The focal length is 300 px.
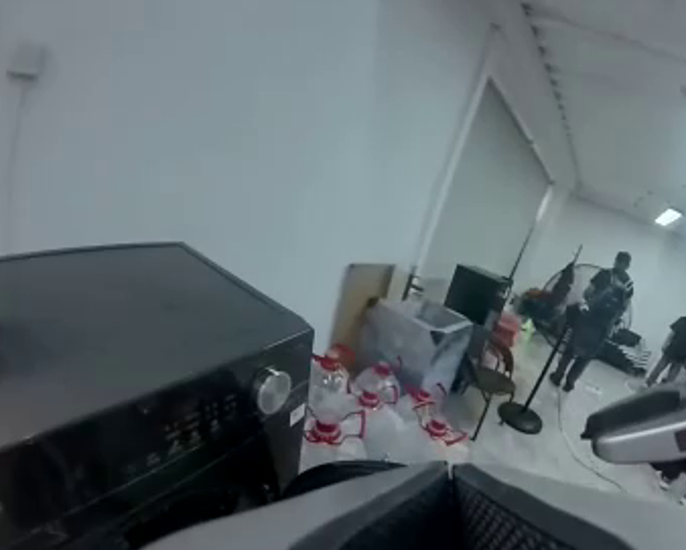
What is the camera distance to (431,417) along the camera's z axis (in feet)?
3.263

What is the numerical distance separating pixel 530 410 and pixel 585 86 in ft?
10.138

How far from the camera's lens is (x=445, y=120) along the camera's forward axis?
5.743 feet

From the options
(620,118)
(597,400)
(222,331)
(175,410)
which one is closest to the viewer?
(175,410)

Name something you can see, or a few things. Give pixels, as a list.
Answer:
- machine [70, 394]

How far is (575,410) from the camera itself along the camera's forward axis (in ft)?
7.819

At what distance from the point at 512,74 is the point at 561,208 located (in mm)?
3822

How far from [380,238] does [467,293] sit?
1.051 metres

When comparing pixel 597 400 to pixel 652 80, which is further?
pixel 597 400

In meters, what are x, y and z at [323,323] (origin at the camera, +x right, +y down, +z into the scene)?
(-0.108, 0.260, 1.699)

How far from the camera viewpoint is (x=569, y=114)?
2655mm

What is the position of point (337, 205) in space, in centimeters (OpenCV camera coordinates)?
(-2.9, -32.1, 147.9)

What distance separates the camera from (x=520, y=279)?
518.6 centimetres

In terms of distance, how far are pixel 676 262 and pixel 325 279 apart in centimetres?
605.7

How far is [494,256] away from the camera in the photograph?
3712 millimetres

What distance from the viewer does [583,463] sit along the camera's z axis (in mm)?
1647

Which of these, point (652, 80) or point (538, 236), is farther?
point (538, 236)

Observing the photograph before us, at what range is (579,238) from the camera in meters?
4.497
